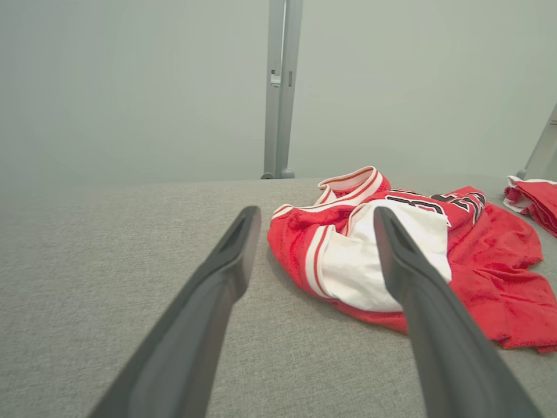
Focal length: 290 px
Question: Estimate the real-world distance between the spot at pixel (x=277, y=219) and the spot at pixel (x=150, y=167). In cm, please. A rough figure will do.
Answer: Approximately 49 cm.

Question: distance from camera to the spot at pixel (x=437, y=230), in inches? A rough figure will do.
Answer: Roughly 9 in.

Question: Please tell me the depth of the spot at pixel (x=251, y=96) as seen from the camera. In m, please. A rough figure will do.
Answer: 0.65 m, roughly.

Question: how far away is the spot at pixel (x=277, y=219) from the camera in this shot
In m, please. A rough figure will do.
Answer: The depth is 0.28 m.

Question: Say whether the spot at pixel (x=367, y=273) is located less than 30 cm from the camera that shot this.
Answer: Yes.

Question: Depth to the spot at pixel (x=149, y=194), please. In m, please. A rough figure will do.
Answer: Looks like 0.36 m.

